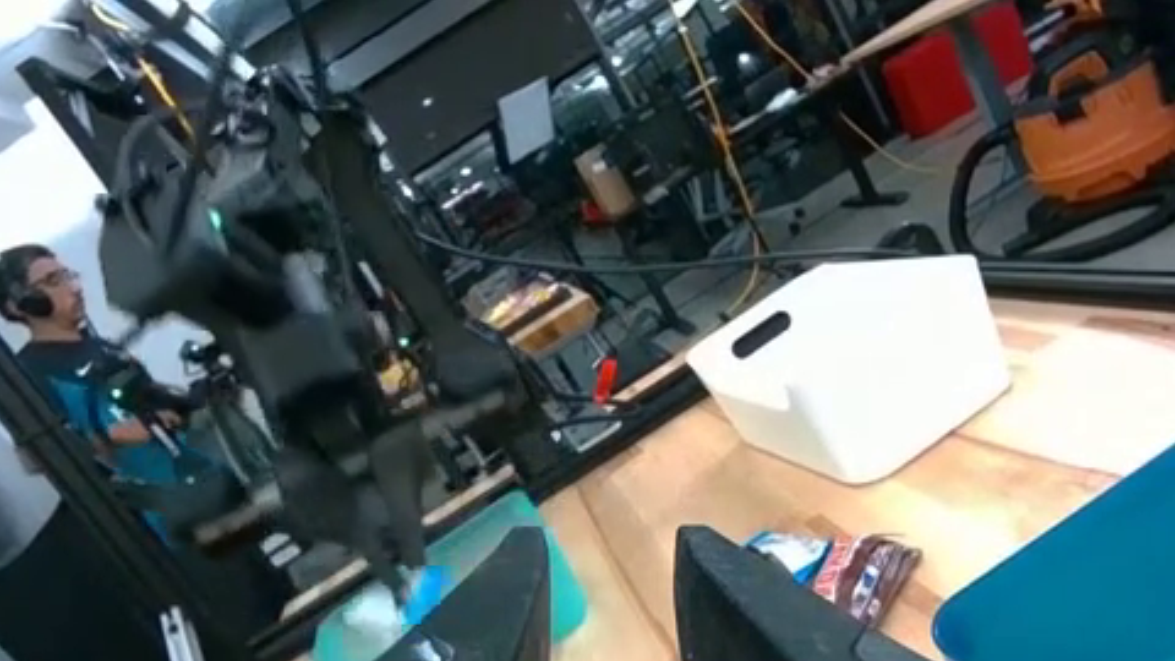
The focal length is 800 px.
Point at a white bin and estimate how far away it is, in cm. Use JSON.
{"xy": [855, 365], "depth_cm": 44.7}
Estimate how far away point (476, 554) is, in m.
0.621
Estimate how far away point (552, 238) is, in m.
4.431
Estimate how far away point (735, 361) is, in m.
0.628
